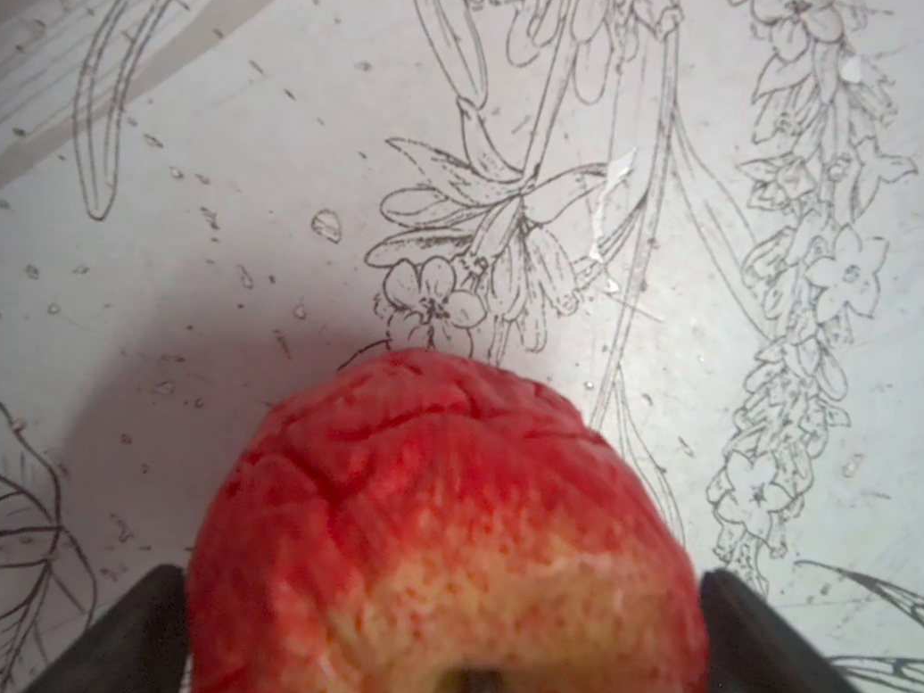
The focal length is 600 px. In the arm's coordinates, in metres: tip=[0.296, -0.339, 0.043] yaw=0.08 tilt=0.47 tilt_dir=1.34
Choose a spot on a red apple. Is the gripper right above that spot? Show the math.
Red apple: pixel (449, 636)
Where the gripper would land: (448, 602)
Error right in the picture ≈ -0.005 m
Error up in the picture ≈ 0.013 m (measured in the arm's xy plane; from this camera angle, the point appears below the landing spot)
Picture right, in the arm's axes = (cos(yaw), sin(yaw)) = (cos(0.08), sin(0.08)) = (0.997, 0.080)
Picture up, in the arm's axes = (-sin(yaw), cos(yaw)) = (-0.080, 0.997)
Move = error right × picture right + error up × picture up = -0.005 × (0.997, 0.080) + 0.013 × (-0.080, 0.997) = (-0.006, 0.013) m
New position = tip + move = (0.296, -0.339) + (-0.006, 0.013) = (0.290, -0.326) m
Length of the move = √((-0.006)² + 0.013²) = 0.014 m
Lined up (within 0.02 m)? 0.014 < 0.02, so yes
